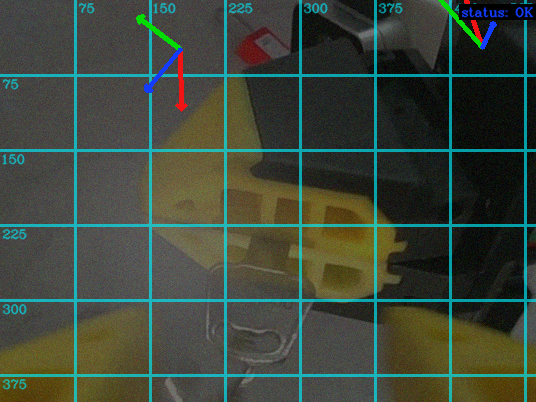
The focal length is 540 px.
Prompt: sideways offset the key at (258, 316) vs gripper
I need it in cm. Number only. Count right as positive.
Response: -0.3

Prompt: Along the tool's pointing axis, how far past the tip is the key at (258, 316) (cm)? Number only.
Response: 2.8

